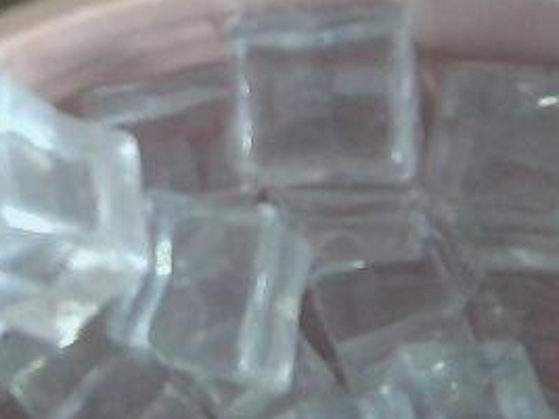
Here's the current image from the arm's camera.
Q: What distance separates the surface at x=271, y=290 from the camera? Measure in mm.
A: Approximately 136 mm
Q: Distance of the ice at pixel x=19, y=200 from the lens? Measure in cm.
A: Approximately 11.4 cm
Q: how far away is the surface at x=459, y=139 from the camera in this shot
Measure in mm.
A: Approximately 134 mm
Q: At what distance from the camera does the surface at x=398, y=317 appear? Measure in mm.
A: Approximately 148 mm
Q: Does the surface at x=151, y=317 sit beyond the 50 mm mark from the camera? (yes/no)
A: Yes
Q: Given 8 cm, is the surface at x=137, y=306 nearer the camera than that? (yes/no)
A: No
